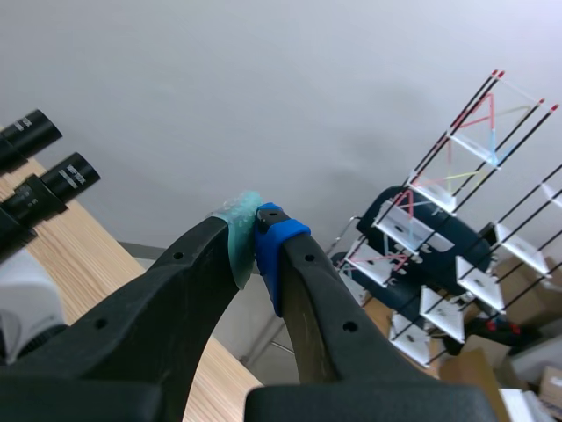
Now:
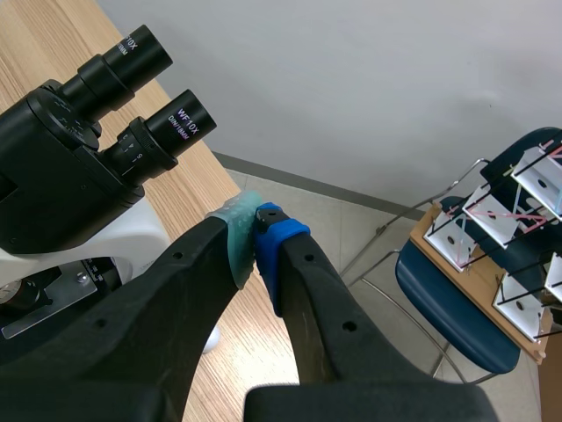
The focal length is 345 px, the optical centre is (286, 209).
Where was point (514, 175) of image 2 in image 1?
[376, 224]
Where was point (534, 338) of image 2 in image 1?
[426, 364]
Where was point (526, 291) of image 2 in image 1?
[410, 322]
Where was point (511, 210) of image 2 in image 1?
[384, 254]
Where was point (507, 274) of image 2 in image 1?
[395, 313]
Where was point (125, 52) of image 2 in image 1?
[21, 129]
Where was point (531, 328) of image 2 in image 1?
[422, 356]
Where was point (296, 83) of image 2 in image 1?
[185, 167]
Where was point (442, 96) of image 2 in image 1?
[312, 168]
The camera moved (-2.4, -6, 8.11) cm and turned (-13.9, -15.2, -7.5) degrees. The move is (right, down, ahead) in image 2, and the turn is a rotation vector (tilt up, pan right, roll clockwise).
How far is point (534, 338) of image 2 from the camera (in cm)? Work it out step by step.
Same point in image 1: (426, 364)
Lens distortion: small
With the camera's turn undone = (426, 364) rotated by (13.9, 15.2, 7.5) degrees = (511, 310)
Shift in y = 310 - 338 = -28 px
Pixels from centre = 310 - 209 = 101 px
Depth = (focal length × move down - pixels from centre × move ahead) / shift = (345 × (-6) - 101 × 8.11) / (-28) = (-2070 - 819.11) / (-28) = -2889.11 / (-28) = 103.2 cm
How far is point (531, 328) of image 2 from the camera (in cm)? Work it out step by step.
Same point in image 1: (422, 356)
Lens distortion: small
With the camera's turn undone = (422, 356) rotated by (13.9, 15.2, 7.5) degrees = (508, 301)
Shift in y = 301 - 328 = -27 px
Pixels from centre = 301 - 209 = 92 px
Depth = (focal length × move down - pixels from centre × move ahead) / shift = (345 × (-6) - 92 × 8.11) / (-27) = (-2070 - 746.12) / (-27) = -2816.12 / (-27) = 104.3 cm
